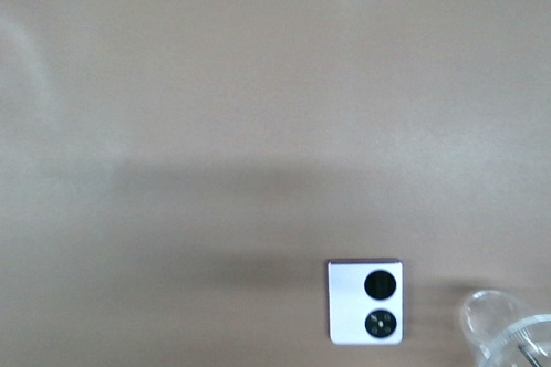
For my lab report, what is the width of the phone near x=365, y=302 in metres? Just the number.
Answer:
0.076
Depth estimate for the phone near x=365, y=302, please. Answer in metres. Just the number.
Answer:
0.434
